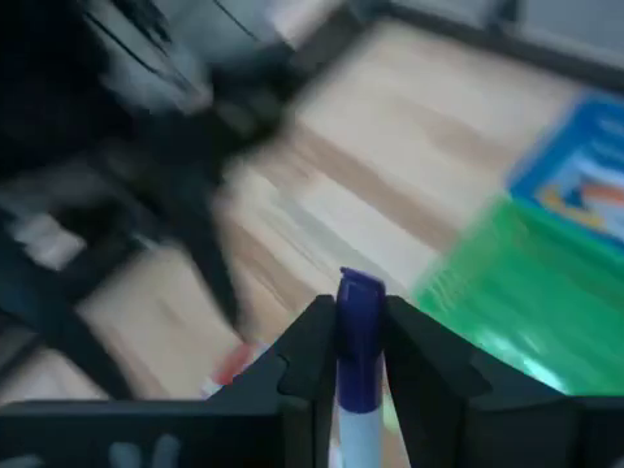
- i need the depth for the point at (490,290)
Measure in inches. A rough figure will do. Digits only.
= 14
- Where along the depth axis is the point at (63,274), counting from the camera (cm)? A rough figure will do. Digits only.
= 47
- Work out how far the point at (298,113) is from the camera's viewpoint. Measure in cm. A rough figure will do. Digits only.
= 52
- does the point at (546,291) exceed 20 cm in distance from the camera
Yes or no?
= yes
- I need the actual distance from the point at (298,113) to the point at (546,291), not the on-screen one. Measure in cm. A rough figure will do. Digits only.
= 34
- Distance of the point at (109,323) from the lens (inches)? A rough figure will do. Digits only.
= 18
